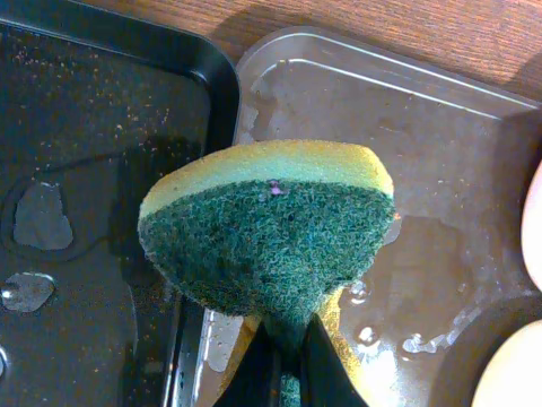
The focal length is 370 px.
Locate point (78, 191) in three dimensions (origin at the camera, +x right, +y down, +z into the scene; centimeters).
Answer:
(-9.9, -0.6, 19.6)

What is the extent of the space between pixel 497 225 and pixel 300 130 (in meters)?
0.181

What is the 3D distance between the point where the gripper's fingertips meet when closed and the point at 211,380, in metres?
0.159

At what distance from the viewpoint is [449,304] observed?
0.274 metres

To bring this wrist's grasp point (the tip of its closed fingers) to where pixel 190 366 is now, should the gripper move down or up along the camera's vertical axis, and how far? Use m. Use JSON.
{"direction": "down", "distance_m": 0.059}

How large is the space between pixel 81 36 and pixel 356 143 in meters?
0.162

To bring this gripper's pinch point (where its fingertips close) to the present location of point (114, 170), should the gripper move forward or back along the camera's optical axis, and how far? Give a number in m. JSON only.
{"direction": "forward", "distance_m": 0.104}

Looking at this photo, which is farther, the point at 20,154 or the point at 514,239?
the point at 514,239

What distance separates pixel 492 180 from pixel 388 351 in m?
0.152

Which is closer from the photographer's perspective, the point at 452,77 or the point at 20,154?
the point at 20,154

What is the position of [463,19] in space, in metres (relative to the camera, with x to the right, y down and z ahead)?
(0.137, -0.130, 0.249)

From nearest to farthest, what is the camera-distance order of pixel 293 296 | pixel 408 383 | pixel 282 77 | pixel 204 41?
1. pixel 293 296
2. pixel 204 41
3. pixel 282 77
4. pixel 408 383

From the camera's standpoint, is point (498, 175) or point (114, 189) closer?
point (114, 189)

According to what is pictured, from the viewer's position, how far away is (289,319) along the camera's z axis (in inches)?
3.15

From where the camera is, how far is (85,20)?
6.77 inches

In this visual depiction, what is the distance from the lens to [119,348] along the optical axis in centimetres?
21.1

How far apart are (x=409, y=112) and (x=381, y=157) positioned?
3.7 cm

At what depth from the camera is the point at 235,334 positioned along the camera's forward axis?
0.229 metres

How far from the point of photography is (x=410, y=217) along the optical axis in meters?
0.254

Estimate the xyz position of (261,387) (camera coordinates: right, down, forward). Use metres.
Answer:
(-0.002, 0.032, 0.064)

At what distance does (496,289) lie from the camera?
0.938ft

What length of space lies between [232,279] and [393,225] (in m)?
0.194

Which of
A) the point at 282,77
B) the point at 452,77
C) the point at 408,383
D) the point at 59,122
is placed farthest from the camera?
the point at 408,383

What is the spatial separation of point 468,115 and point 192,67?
195mm

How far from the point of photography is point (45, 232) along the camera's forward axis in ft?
0.636

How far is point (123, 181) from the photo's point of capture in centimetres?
20.1

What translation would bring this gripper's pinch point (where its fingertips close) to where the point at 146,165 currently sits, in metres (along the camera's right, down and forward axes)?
(-0.073, -0.054, 0.108)
